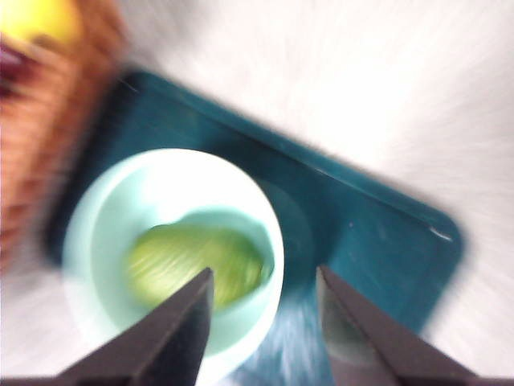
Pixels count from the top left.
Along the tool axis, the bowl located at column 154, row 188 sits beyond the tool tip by 10 cm.
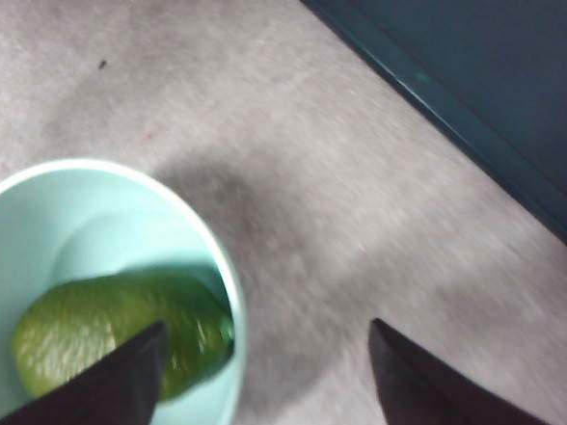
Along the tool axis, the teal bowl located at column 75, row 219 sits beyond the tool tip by 7 cm.
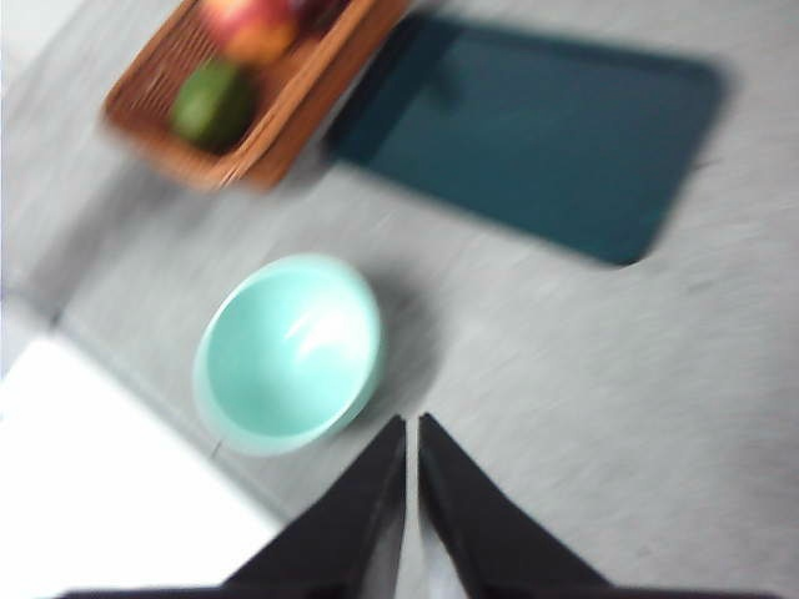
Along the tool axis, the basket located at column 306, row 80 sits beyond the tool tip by 33 cm.
